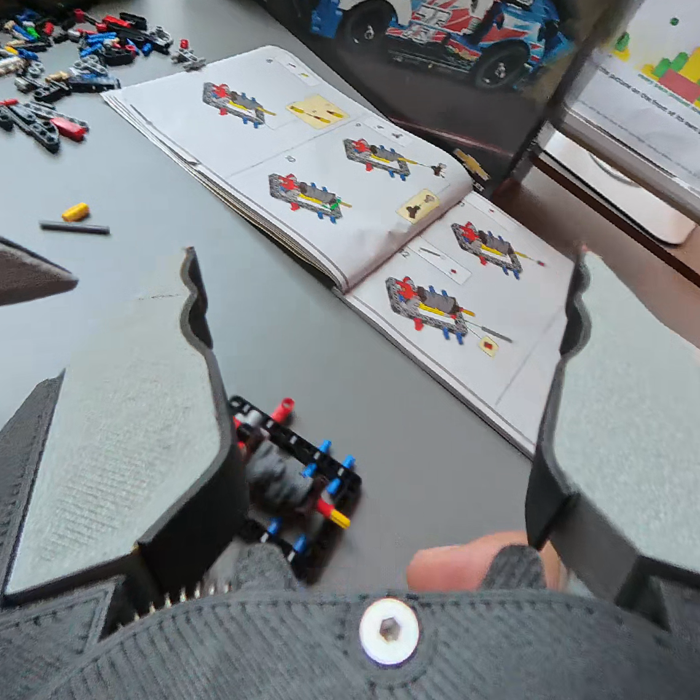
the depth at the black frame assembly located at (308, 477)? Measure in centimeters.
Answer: Somewhere near 26 cm.
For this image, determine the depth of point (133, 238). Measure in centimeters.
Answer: The depth is 34 cm.
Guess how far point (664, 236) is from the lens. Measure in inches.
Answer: Maybe 19 in.
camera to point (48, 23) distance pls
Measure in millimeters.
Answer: Estimated at 420 mm.
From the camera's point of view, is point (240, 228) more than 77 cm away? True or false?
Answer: False.
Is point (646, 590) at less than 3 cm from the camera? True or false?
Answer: False.
